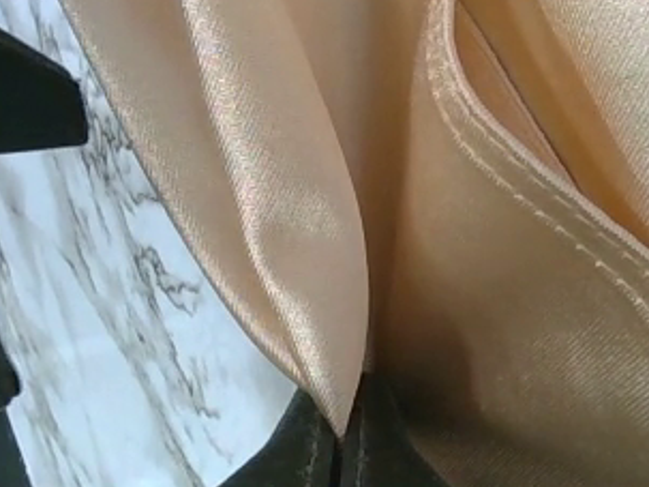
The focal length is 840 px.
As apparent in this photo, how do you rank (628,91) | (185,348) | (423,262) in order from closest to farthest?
(628,91)
(423,262)
(185,348)

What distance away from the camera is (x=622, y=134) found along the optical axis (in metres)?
0.102

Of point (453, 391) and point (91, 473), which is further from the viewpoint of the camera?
point (91, 473)

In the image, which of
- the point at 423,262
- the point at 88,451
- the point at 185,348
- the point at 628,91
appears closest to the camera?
the point at 628,91

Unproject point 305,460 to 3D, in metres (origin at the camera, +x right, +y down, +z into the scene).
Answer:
(-0.002, 0.026, 0.101)

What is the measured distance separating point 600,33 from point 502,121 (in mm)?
17

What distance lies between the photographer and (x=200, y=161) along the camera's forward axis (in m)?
0.117

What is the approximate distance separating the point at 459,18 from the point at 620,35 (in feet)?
0.077

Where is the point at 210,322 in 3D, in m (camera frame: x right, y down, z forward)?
(-0.027, 0.019, 0.205)

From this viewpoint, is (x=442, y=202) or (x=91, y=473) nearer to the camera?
(x=442, y=202)

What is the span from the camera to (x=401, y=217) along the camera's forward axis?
124mm

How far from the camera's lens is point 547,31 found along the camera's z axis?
108 mm

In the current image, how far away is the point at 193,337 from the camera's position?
21.4 centimetres

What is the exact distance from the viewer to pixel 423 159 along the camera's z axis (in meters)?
0.117

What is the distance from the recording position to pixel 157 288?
227 millimetres

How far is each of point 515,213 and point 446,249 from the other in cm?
1.5

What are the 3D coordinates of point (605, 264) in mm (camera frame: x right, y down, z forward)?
(34, 3, 99)

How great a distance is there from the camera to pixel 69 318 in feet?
0.949

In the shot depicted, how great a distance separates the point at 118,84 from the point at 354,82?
3.3 centimetres

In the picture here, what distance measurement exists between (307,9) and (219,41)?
0.014 m

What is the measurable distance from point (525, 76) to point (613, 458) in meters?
0.051

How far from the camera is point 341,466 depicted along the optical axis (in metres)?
0.100

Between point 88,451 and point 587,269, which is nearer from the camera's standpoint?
point 587,269
